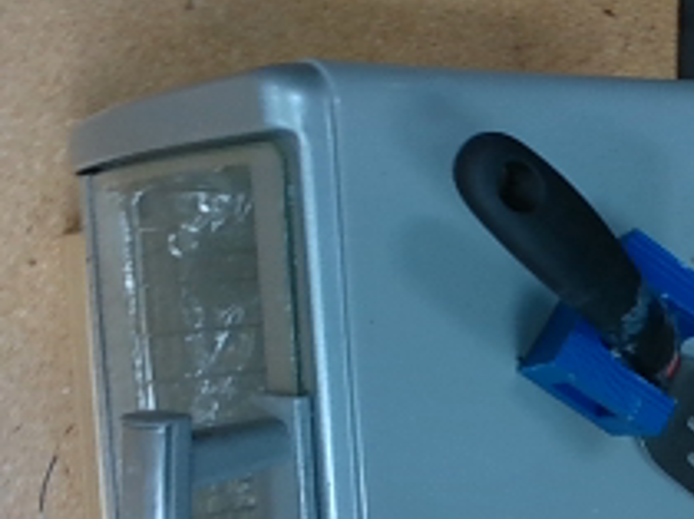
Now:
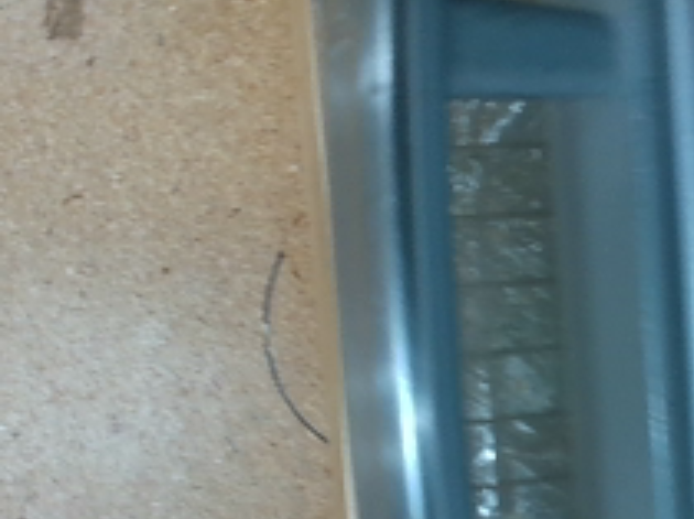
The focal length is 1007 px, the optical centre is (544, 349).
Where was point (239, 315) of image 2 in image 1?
[19, 508]
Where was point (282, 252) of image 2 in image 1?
[56, 456]
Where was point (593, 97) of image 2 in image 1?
[277, 466]
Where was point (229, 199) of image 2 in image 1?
[13, 419]
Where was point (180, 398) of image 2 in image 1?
out of view
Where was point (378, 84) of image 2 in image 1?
[154, 497]
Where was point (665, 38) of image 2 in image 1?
[316, 436]
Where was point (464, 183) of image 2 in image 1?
[206, 417]
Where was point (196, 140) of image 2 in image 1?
out of view
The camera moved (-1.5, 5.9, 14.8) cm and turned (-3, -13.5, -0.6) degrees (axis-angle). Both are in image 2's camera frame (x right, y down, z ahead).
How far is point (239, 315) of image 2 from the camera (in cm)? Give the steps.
In image 1: (19, 508)
Lens distortion: small
With the camera's turn undone = (19, 508) rotated by (3, 13.5, 0.6) degrees = (293, 439)
Parallax in y = 439 - 315 = 124 px
Pixels from centre = 439 - 349 = 90 px
Depth = (focal length · move down - pixels from centre · move ahead) / parallax = (1007 · 5.9 - 90 · 14.8) / 124 = (5941.3 - 1332) / 124 = 4609.3 / 124 = 37.2 cm
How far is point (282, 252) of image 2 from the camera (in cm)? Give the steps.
In image 1: (56, 456)
Lens distortion: small
With the camera's turn undone = (56, 456) rotated by (3, 13.5, 0.6) degrees = (324, 393)
Parallax in y = 393 - 252 = 141 px
Pixels from centre = 393 - 349 = 44 px
Depth = (focal length · move down - pixels from centre · move ahead) / parallax = (1007 · 5.9 - 44 · 14.8) / 141 = (5941.3 - 651.2) / 141 = 5290.1 / 141 = 37.5 cm
